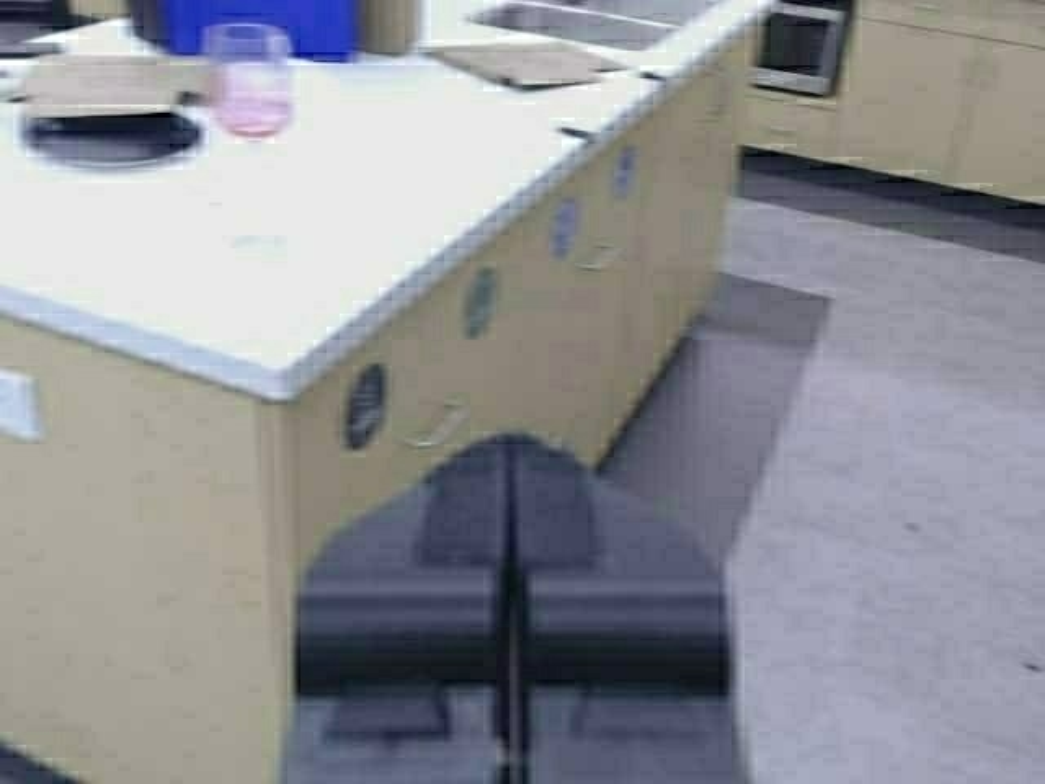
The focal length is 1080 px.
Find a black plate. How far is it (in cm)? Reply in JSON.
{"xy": [133, 139], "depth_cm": 134.5}
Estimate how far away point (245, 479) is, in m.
1.025
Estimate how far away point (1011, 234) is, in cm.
385.9
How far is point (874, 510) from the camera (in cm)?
233.9
